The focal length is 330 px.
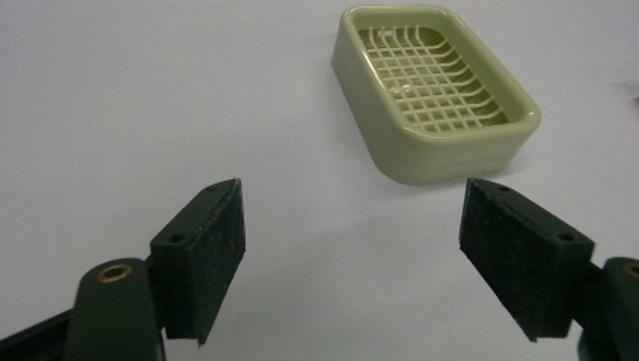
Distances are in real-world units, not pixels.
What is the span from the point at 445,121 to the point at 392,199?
5.5 cm

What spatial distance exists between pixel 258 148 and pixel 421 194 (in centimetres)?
9.0

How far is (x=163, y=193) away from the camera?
157 mm

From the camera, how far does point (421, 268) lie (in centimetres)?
14.8

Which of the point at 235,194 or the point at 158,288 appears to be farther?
the point at 235,194

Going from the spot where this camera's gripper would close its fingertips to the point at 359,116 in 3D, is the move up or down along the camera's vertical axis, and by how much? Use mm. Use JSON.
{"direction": "up", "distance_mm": 45}

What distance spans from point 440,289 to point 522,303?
7.0cm

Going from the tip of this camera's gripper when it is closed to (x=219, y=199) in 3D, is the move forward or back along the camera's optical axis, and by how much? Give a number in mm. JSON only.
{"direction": "back", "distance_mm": 28}

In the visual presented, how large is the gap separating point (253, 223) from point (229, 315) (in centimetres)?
4.1

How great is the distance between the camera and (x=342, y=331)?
12.9 cm

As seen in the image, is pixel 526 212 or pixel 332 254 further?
pixel 332 254

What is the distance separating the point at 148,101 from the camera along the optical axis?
0.190 meters

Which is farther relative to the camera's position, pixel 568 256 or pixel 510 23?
pixel 510 23

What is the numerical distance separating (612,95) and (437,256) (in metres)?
0.210

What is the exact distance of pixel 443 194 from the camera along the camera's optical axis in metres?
0.172

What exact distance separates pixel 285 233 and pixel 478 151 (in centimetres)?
10.4

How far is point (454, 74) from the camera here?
0.673 feet

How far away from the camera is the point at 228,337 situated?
12.4cm

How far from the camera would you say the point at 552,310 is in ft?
0.227

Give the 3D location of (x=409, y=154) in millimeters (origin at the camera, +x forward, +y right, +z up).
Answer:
(159, 43, 13)

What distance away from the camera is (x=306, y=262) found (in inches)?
5.67

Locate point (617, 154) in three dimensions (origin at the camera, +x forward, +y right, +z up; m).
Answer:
(0.204, 0.187, 0.017)

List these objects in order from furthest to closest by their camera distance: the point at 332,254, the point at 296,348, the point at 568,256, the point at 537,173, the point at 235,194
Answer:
1. the point at 537,173
2. the point at 332,254
3. the point at 296,348
4. the point at 235,194
5. the point at 568,256

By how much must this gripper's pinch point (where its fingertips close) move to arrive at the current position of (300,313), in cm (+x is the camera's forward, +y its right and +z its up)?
(1.8, -1.7, -4.6)

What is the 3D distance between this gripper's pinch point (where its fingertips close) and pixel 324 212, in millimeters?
47

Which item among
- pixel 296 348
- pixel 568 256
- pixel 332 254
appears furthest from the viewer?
pixel 332 254

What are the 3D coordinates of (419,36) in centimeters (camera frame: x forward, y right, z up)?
(23.0, 7.1, 10.2)
